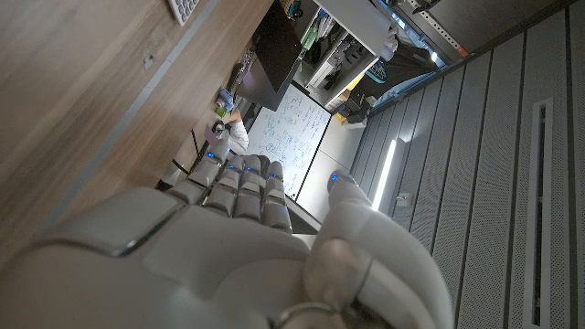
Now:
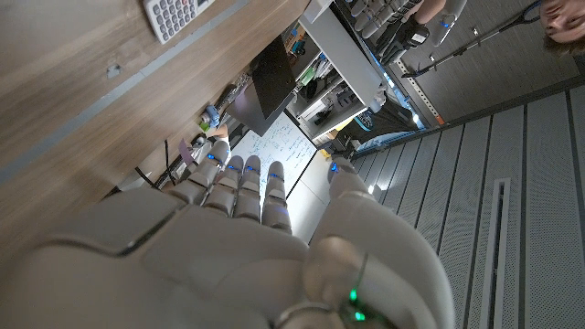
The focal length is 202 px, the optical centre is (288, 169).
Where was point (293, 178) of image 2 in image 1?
[312, 149]
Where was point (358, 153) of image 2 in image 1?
[375, 109]
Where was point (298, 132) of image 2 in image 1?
[309, 101]
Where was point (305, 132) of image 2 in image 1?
[316, 100]
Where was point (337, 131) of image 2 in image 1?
[349, 90]
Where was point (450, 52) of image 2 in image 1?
out of view
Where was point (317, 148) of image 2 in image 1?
[331, 113]
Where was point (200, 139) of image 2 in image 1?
[219, 126]
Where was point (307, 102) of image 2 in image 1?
[313, 68]
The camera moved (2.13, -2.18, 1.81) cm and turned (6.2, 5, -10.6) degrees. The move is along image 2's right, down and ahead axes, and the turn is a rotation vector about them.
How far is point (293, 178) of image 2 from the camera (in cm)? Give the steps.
In image 1: (312, 149)
Lens distortion: small
With the camera's turn undone = (312, 149) rotated by (-6.2, -5, 10.6) degrees = (296, 174)
Parallax in y = 174 − 178 = -4 px, too small to triangulate
Depth ≈ 222.3 cm
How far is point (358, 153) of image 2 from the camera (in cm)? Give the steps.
In image 1: (375, 109)
Lens distortion: small
With the camera's turn undone = (375, 109) rotated by (-6.2, -5, 10.6) degrees = (360, 148)
Parallax in y = 148 − 153 = -5 px, too small to triangulate
Depth ≈ 288.6 cm
